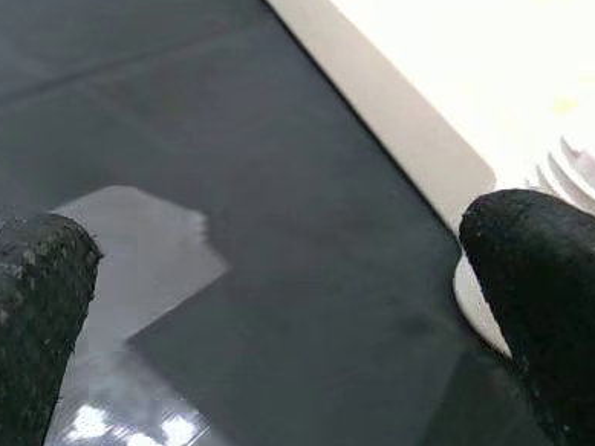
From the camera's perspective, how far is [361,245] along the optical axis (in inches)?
9.40

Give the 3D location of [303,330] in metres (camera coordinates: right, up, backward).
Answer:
(0.001, -0.034, -0.199)

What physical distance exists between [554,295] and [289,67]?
27.8cm

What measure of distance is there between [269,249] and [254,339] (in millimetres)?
43

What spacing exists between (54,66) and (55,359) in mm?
244

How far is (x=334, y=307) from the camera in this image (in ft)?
0.689

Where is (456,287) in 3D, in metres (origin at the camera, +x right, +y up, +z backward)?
(0.056, -0.023, -0.229)

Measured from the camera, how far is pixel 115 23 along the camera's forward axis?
13.25 inches

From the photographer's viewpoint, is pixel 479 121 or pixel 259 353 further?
pixel 479 121

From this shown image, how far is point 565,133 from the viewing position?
185 millimetres

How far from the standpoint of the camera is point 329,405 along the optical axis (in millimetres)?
180

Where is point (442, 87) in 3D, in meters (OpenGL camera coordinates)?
(0.063, 0.060, -0.276)

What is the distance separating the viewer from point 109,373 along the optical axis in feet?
0.560

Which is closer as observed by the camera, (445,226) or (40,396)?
(40,396)

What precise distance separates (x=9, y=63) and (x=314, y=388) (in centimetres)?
21.4

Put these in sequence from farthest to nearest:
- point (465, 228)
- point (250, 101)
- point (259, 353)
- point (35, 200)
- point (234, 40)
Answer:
point (234, 40) > point (250, 101) > point (35, 200) > point (259, 353) > point (465, 228)

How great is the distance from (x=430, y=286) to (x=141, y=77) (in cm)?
17.2

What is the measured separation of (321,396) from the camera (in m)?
0.182

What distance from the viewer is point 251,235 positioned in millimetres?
229

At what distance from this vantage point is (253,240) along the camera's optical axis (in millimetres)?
227

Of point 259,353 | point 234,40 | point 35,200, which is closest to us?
point 259,353

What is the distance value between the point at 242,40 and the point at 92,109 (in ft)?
0.388
